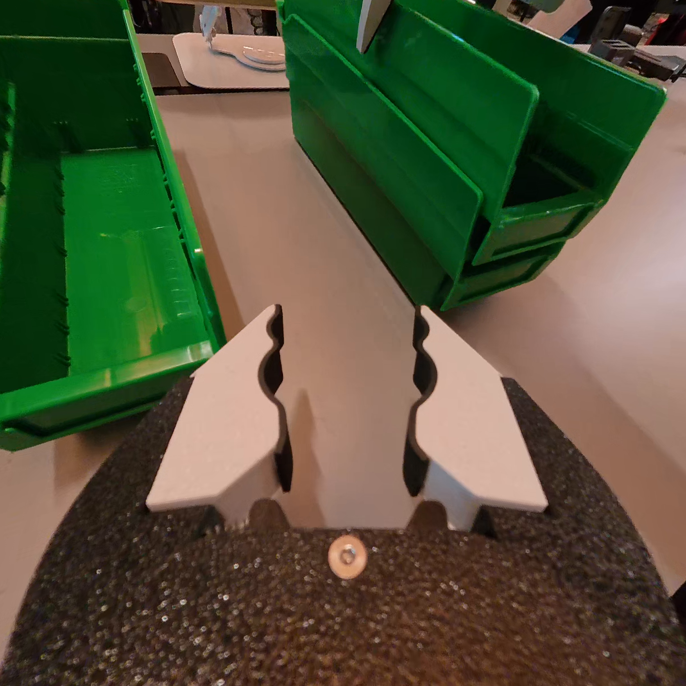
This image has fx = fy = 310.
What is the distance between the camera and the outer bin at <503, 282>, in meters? Approximately 0.217 m.
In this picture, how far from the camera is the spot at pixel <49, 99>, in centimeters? Roughly 25.8 cm from the viewpoint.
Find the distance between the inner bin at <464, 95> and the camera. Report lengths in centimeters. The depth is 14.6 cm.
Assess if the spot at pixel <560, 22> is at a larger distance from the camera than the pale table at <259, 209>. Yes.
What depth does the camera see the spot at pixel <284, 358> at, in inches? It's about 8.3 in away.
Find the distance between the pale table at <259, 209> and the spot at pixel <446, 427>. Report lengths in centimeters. Straight line: 27.1 cm.
